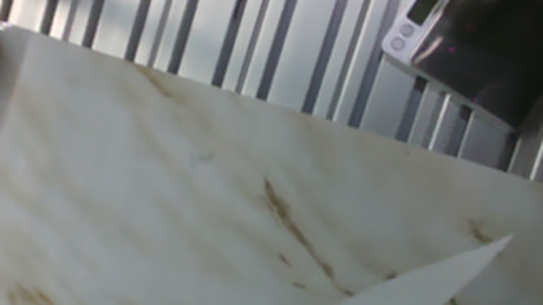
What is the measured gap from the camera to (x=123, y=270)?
0.64 metres

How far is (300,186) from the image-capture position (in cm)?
63.2

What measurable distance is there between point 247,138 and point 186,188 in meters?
0.07

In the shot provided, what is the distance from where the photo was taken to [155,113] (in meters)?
0.65

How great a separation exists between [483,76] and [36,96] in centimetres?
37.4

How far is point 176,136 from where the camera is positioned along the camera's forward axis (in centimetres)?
64.3

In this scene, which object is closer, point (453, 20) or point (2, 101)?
point (453, 20)

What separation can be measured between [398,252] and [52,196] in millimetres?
300

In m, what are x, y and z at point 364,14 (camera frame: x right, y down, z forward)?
(0.075, -0.112, 0.634)

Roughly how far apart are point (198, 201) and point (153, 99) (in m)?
0.10

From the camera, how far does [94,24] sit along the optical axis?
0.66 meters

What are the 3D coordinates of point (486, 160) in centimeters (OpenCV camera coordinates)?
(17.1, 0.7, 62.1)

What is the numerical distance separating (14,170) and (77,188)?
0.06m

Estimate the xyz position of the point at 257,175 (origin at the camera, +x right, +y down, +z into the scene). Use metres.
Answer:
(-0.012, 0.019, 0.635)

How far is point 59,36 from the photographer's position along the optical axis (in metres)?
0.66

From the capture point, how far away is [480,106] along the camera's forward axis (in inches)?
23.94

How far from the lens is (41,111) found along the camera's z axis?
65.6 centimetres

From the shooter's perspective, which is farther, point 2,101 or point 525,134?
point 2,101

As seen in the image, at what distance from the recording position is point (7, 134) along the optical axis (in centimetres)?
65.8

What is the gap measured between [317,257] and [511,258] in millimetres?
152
